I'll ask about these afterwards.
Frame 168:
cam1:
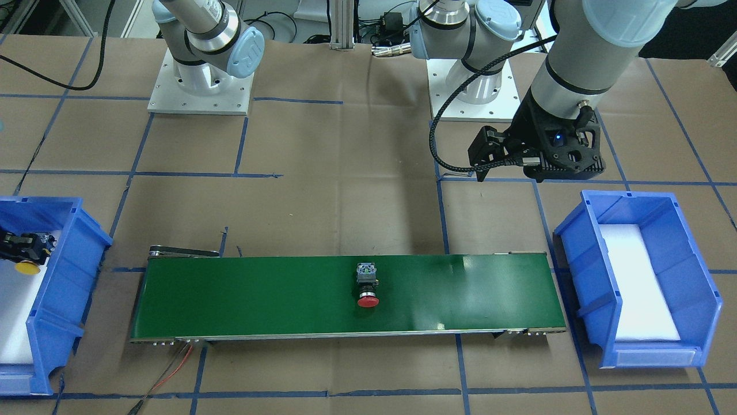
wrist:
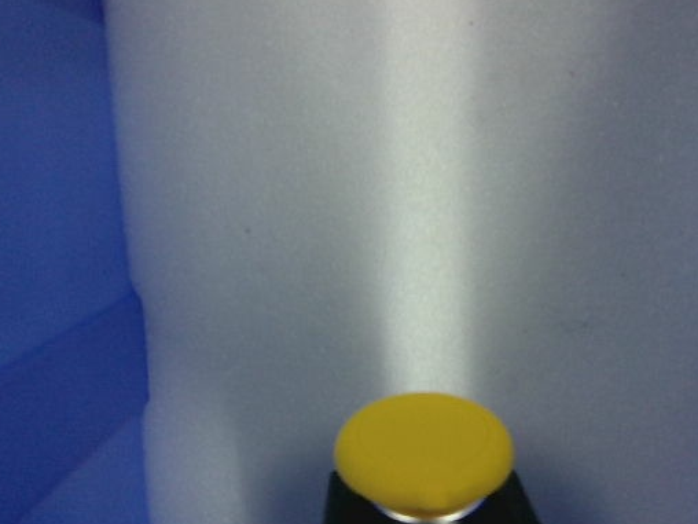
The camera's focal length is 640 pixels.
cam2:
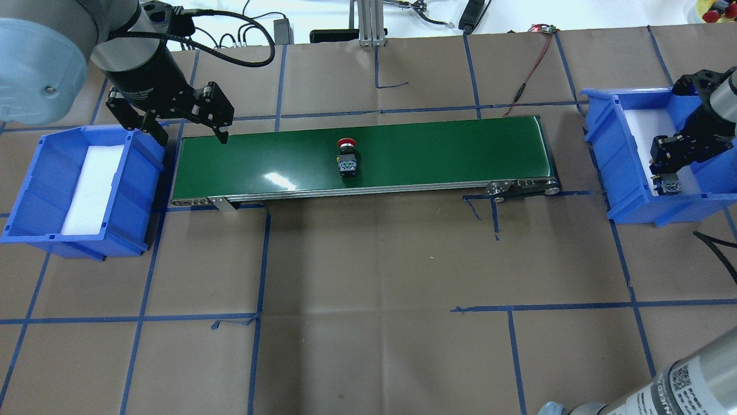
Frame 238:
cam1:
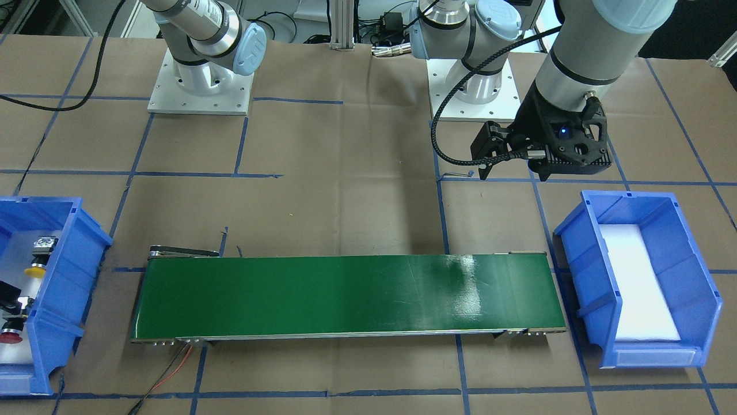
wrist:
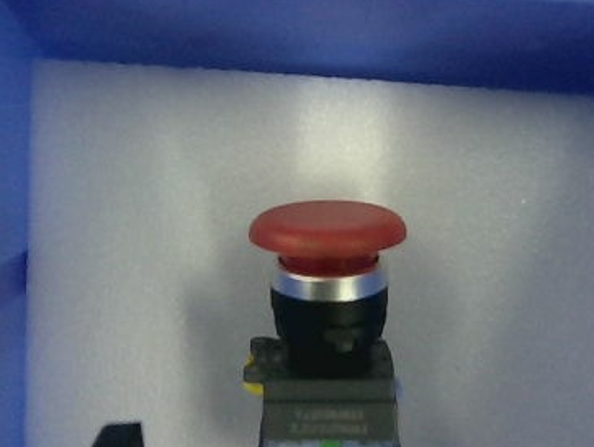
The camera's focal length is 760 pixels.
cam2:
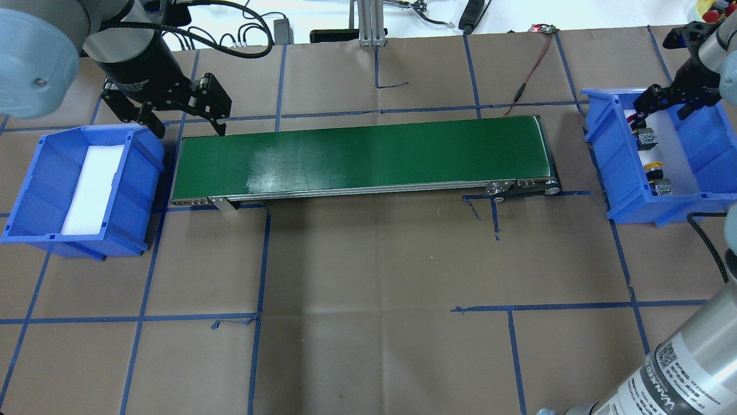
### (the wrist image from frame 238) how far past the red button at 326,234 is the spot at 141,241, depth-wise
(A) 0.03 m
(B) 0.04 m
A

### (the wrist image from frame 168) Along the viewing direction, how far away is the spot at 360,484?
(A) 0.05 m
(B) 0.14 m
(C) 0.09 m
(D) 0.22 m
B

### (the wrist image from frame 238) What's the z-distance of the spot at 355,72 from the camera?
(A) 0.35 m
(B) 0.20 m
B

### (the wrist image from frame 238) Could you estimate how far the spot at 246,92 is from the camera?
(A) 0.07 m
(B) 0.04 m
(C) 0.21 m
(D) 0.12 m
C

